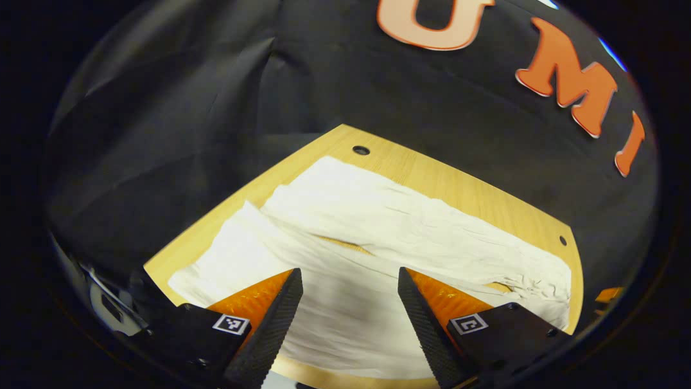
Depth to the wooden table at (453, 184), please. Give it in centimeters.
57.6 cm
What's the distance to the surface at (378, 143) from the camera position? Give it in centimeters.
66.7 cm
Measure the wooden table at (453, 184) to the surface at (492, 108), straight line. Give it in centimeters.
29.2 cm
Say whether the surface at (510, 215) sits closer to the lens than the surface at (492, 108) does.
No
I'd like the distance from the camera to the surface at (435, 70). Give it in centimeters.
42.4 cm
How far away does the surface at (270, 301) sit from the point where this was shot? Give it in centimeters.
9.5 cm
